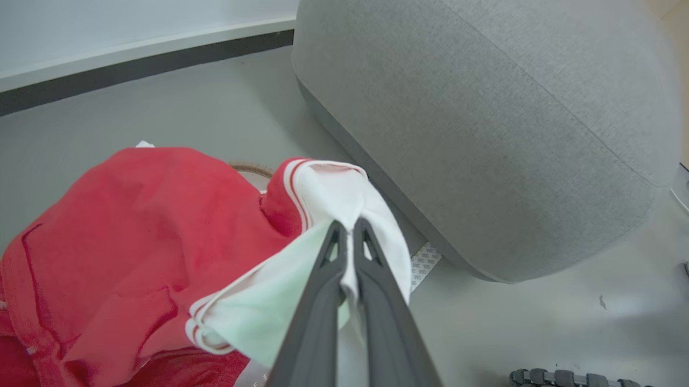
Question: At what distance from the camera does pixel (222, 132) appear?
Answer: 513 millimeters

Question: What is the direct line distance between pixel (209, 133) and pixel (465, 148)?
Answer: 455 millimeters

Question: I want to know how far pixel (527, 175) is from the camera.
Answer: 287 millimeters

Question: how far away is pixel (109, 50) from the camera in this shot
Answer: 441 millimeters

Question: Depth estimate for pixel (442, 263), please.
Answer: 523 millimeters

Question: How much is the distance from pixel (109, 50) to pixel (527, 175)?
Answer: 684 millimeters

